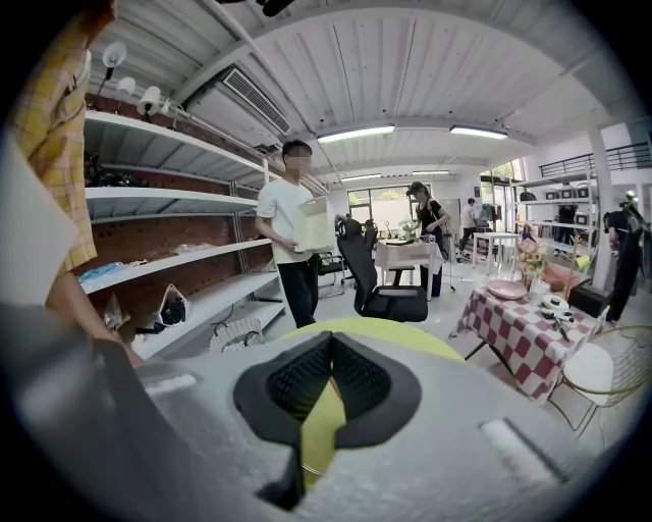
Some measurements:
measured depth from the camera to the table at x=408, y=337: 0.42m.
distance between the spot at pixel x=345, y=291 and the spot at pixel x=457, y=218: 5.02m.
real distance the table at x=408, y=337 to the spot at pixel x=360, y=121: 3.08m.
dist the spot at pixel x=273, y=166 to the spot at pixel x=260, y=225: 2.59m.
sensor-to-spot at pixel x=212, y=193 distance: 1.57m.
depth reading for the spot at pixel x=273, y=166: 2.90m.
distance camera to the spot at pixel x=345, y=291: 2.63m.
